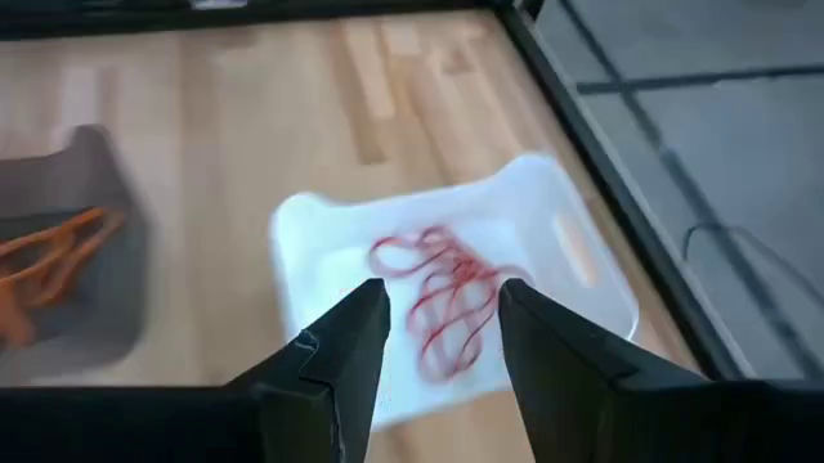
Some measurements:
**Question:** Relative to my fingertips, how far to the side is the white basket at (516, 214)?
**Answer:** 2.9 inches right

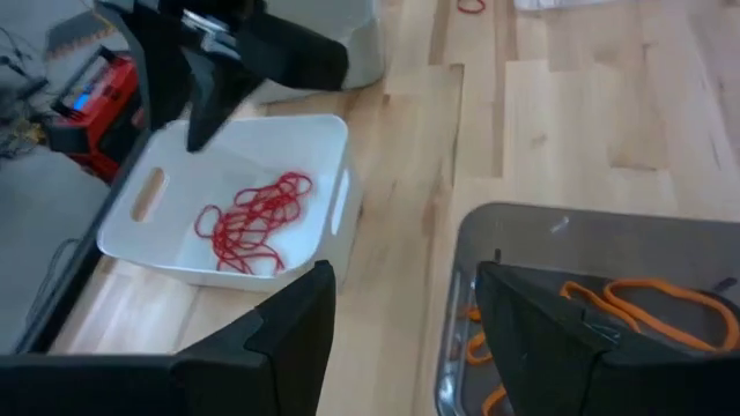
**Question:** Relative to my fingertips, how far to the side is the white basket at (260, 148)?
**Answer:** 4.7 inches left

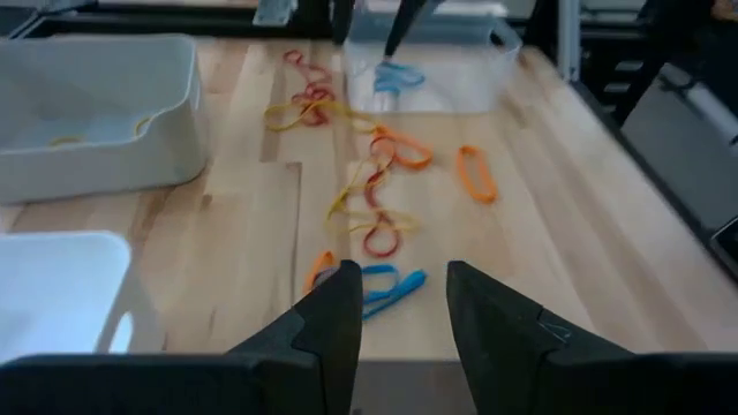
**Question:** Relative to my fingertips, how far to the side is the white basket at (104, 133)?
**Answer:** 11.4 inches left

